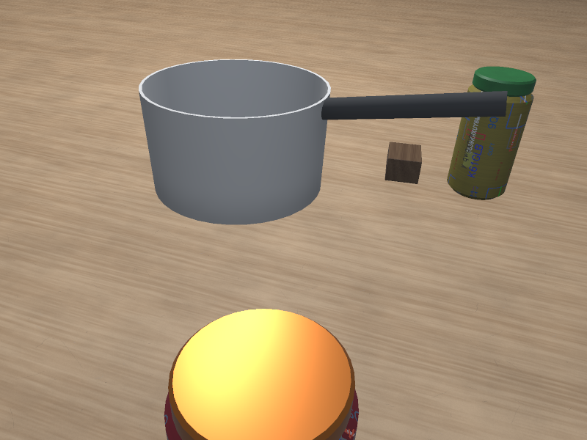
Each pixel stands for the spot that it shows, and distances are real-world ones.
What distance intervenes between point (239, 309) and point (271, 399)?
0.194m

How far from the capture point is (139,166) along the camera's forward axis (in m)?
0.594

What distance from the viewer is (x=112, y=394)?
0.319 meters

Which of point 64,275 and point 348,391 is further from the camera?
point 64,275

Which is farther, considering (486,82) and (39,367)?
(486,82)

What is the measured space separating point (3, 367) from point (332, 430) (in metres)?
0.259

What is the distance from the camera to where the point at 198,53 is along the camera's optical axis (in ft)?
3.466

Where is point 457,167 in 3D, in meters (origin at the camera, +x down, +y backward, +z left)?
(-0.060, -0.550, -0.186)

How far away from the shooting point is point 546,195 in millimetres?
570

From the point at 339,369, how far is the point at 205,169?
29.0 centimetres

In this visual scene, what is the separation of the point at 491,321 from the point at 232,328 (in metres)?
0.247

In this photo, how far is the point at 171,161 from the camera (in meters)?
0.474

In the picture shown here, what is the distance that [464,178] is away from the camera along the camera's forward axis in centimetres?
54.5

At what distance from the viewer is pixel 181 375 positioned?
20.7cm

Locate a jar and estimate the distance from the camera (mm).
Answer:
(491, 136), 508 mm

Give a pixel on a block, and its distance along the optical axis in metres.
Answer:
(403, 163), 0.571 metres

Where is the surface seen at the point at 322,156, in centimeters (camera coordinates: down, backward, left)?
(-7.0, -53.0, -3.2)

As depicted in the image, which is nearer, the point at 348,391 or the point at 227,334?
the point at 348,391

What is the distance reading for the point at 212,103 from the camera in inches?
24.10
